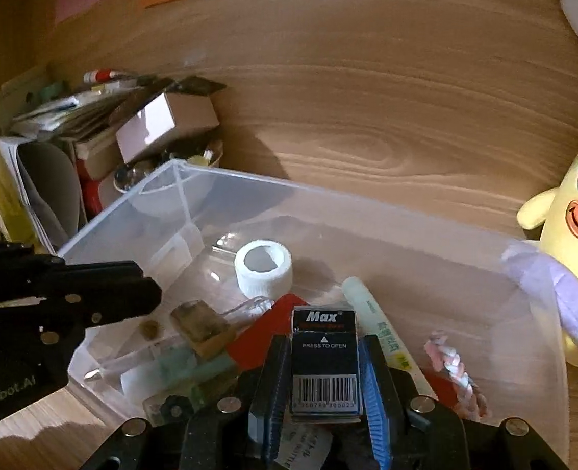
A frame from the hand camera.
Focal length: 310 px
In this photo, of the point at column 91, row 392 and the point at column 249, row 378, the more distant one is the point at column 91, row 392.
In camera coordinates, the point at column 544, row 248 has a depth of 16 cm.
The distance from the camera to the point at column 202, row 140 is 29 cm.
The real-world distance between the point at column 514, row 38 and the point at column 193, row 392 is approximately 32 cm.
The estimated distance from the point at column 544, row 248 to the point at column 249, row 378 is 20 cm.
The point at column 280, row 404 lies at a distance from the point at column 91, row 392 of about 16 cm.
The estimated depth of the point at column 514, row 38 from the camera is 16 cm.
